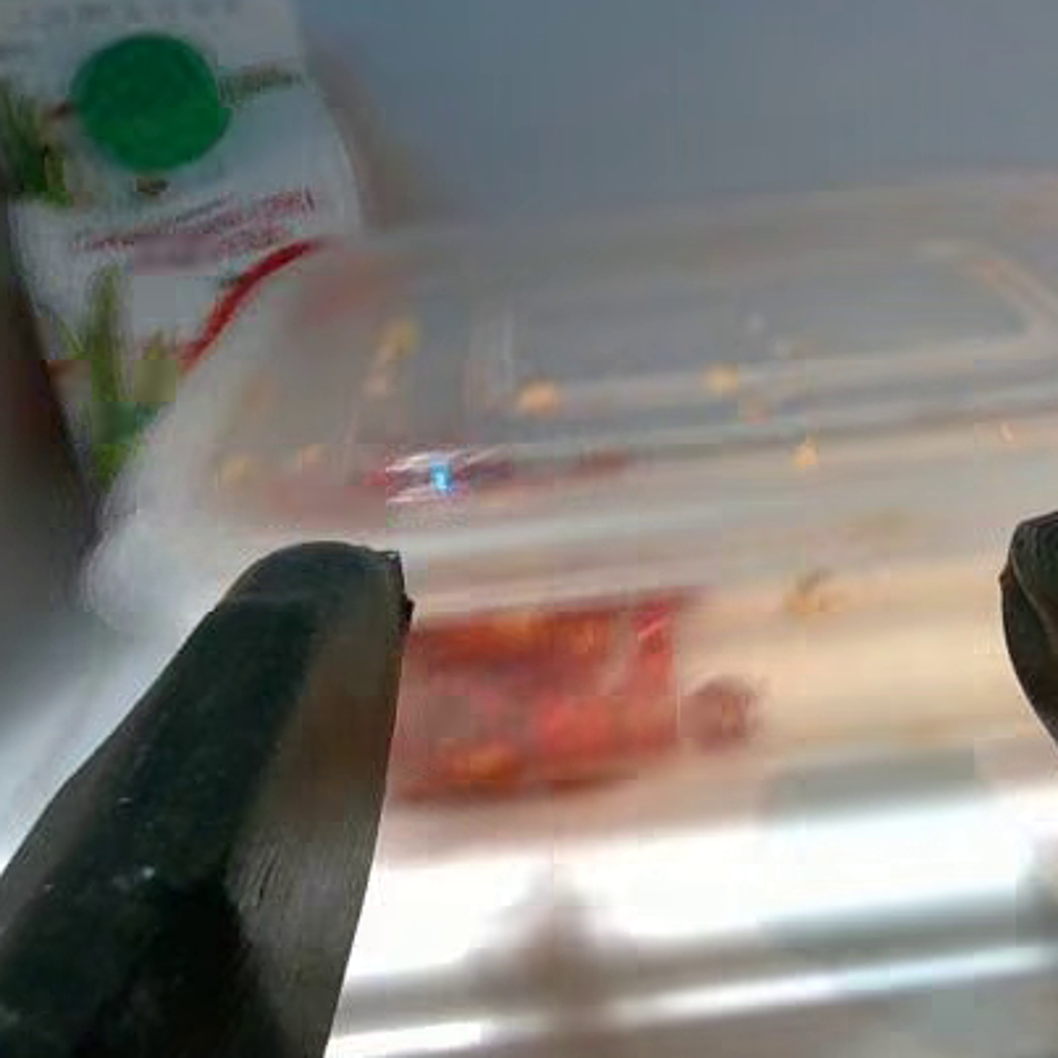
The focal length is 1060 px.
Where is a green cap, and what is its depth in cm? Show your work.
Pixel: (150, 106)
Edges: (118, 39), (180, 164)
Span in the image = √((180 - 118)² + (164 - 39)²) = 140 px
True span ≈ 2.9 cm
Depth = focal length · true span / span in the image = 1060 · 2.9 / 140 = 22.0 cm
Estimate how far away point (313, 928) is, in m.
0.07
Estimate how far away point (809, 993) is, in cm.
12.7
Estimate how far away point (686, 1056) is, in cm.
12.7
